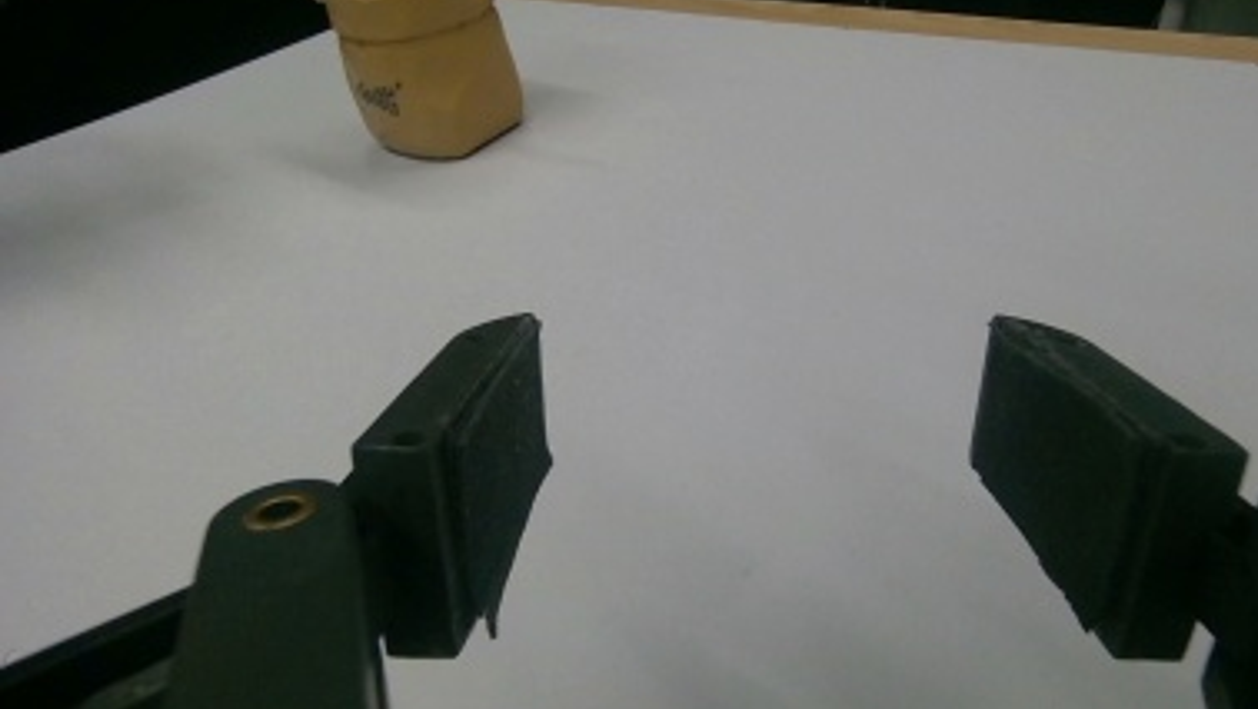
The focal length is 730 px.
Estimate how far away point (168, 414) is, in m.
0.228
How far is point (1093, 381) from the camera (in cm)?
8.0
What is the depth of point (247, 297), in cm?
27.7
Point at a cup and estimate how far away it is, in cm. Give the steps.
Position in the image: (427, 61)
Endpoints: (347, 82), (503, 33)
Size in pixels = sqrt((503 - 347)^2 + (82 - 33)^2) = 164 px
Actual size: about 7.7 cm
Depth = focal length * actual size / size in pixels = 730 * 7.7 / 164 = 34.3 cm
